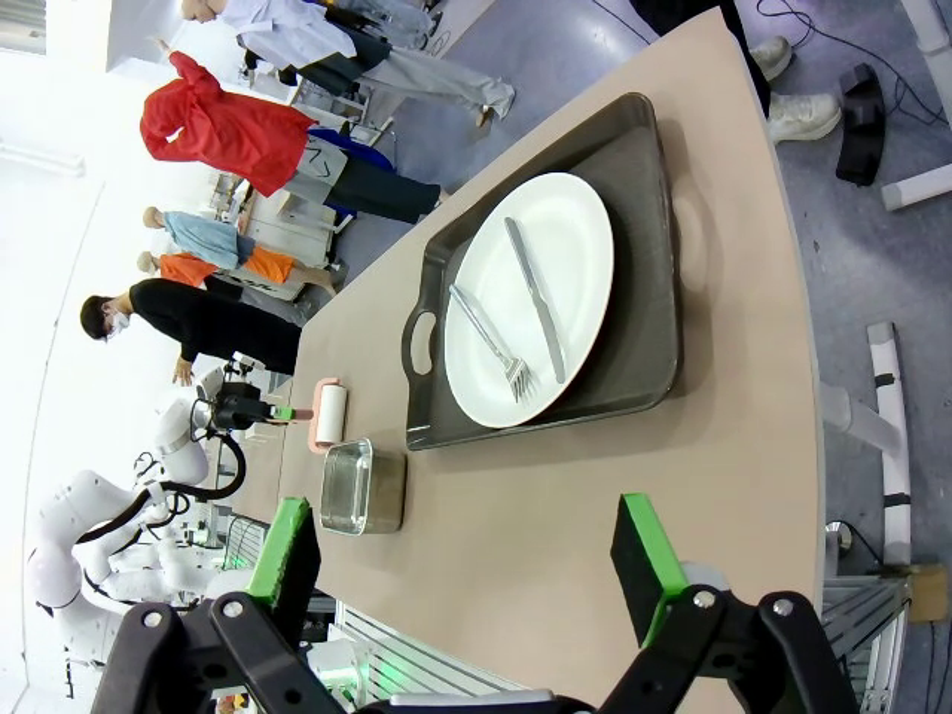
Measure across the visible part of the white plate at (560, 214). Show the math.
True span ≈ 25.6 cm
Edge pixels: (479, 423), (578, 177)
Span in pixels = sqrt((578 - 479)^2 + (423 - 177)^2) = 265 px
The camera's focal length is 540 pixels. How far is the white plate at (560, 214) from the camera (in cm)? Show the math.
Distance = focal length * true span / span in pixels = 540 * 25.6 / 265 = 52.2 cm
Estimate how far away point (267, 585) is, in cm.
10.1
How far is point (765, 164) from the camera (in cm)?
33.5
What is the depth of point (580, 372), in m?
0.454
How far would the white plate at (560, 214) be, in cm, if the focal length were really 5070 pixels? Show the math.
Distance = focal length * true span / span in pixels = 5070 * 25.6 / 265 = 489.8 cm
